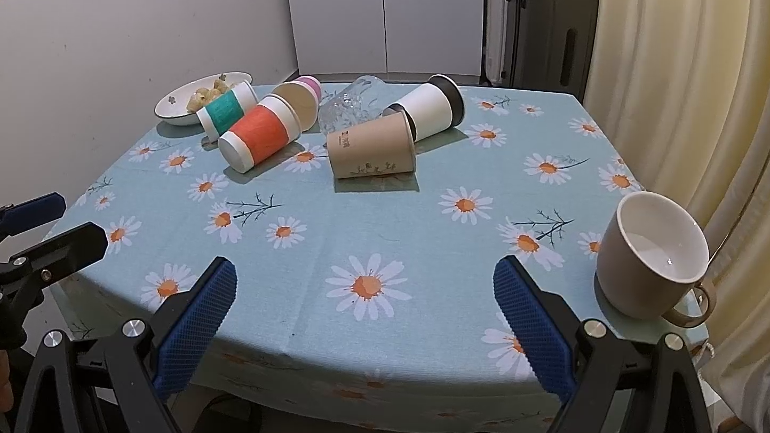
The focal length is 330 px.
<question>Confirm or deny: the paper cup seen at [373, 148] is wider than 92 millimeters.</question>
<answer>nope</answer>
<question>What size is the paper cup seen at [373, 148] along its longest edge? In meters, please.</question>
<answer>0.088 meters</answer>
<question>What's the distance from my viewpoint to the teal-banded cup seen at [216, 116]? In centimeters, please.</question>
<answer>44.3 centimeters</answer>
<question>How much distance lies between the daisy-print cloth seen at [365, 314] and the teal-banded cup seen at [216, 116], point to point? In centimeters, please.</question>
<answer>35.6 centimeters</answer>
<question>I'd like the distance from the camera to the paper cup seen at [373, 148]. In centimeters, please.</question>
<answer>33.5 centimeters</answer>
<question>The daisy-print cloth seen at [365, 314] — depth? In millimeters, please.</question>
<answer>232 millimeters</answer>
